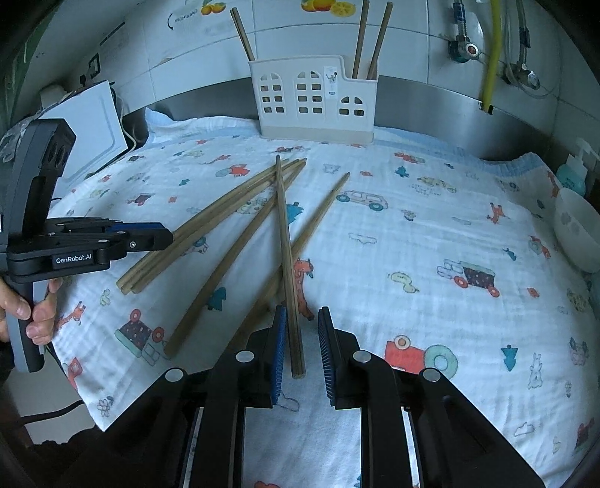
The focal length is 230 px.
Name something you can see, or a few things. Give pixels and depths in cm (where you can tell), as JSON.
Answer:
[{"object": "yellow hose", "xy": [494, 49]}, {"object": "white board", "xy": [94, 124]}, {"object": "white cloth", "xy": [375, 233], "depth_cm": 17.7}, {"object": "steel strip", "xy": [431, 94], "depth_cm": 28.0}, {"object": "single chopstick", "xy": [287, 255], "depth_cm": 15.9}, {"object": "white bowl", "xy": [578, 225]}]

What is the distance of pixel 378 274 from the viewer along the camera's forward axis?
15.0 cm

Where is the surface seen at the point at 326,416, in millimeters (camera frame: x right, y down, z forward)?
(13, 78, 92)

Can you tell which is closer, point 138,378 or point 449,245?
point 138,378

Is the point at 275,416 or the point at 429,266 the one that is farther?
the point at 429,266

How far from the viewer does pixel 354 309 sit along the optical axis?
13.3cm

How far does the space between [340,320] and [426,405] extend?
0.080 meters

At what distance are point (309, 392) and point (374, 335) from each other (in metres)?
0.048

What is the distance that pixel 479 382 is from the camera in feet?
0.287

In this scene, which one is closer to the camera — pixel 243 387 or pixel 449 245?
pixel 243 387

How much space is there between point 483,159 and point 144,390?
22.50 inches

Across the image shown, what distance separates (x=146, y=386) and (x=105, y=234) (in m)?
0.108

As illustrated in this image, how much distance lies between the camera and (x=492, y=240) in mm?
162

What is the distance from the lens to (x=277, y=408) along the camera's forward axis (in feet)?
0.314

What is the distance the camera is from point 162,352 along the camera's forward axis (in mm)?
116

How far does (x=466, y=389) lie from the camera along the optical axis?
0.087 meters

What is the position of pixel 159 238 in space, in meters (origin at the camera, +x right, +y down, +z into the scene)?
(-0.117, -0.014, 0.168)

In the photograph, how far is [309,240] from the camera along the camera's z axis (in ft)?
0.573
